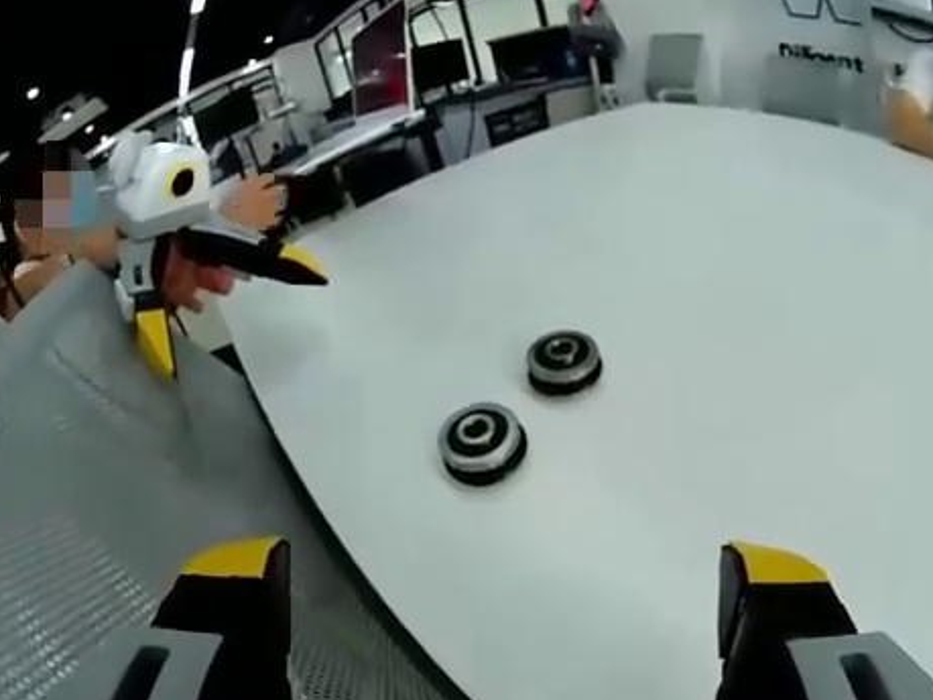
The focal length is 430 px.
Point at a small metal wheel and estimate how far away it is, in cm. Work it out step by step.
Location: (482, 436)
Edge pixels: (444, 462), (518, 425)
Size in the image = √((518 − 444)² + (462 − 425)²) = 83 px
True size ≈ 4.1 cm
Distance from the camera = focal length × true size / size in the image = 430 × 4.1 / 83 = 21.2 cm
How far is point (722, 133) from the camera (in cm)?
69.6
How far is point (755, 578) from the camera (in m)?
0.075
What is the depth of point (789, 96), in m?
1.737
